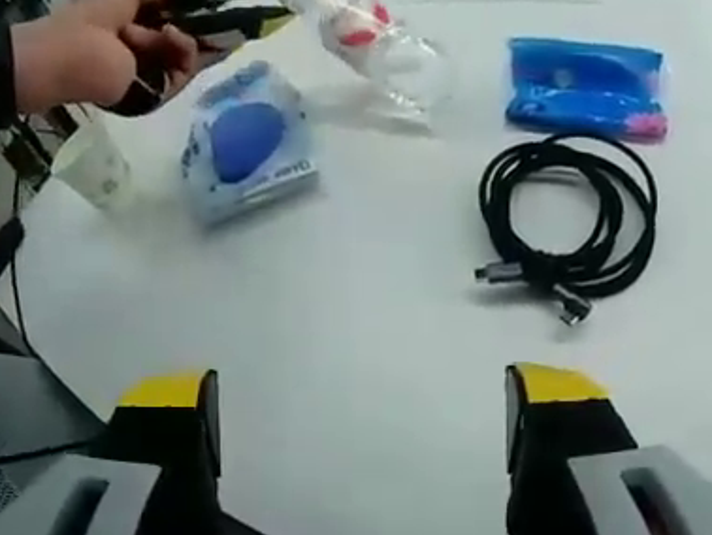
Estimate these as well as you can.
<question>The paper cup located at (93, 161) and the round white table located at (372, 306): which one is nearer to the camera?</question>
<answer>The round white table</answer>
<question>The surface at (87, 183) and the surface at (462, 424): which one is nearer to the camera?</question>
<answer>The surface at (462, 424)</answer>
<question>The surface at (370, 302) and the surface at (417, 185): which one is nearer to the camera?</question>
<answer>The surface at (370, 302)</answer>
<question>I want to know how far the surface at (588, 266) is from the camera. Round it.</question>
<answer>0.19 m</answer>
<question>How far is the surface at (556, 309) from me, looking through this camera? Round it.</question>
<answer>0.19 m</answer>
